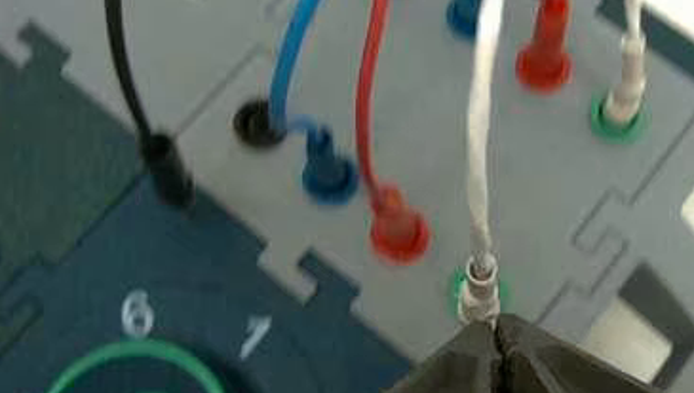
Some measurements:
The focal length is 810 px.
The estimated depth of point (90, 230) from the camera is 8.1 inches.
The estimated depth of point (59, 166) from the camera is 8.4 inches.
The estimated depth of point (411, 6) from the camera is 8.3 inches.
